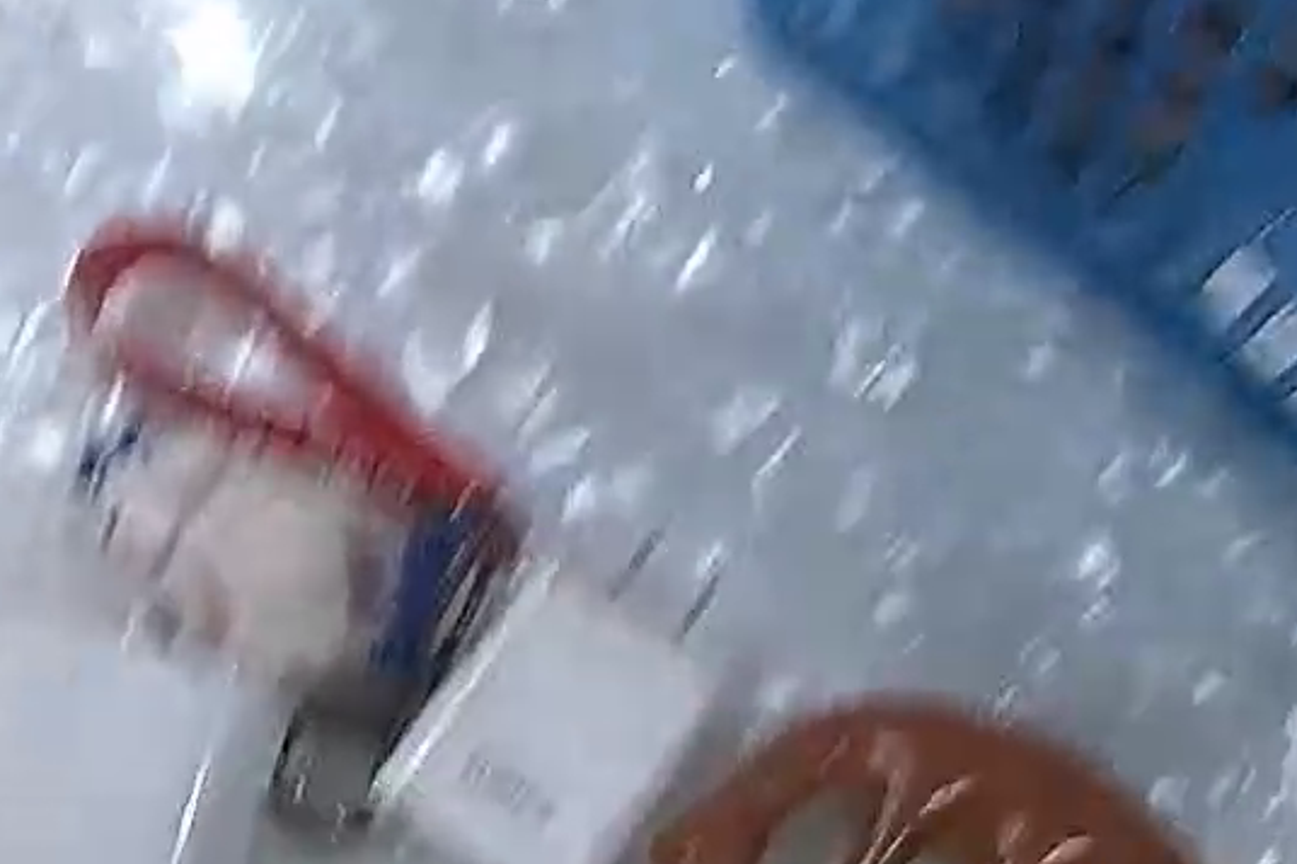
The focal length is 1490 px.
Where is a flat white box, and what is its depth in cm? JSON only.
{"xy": [552, 761], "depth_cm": 22.3}
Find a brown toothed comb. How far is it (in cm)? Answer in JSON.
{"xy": [954, 843], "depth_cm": 22.2}
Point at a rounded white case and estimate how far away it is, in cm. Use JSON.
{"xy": [76, 843], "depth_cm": 21.7}
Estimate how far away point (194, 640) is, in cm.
23.2
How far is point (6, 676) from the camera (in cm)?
23.2
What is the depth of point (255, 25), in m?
0.302
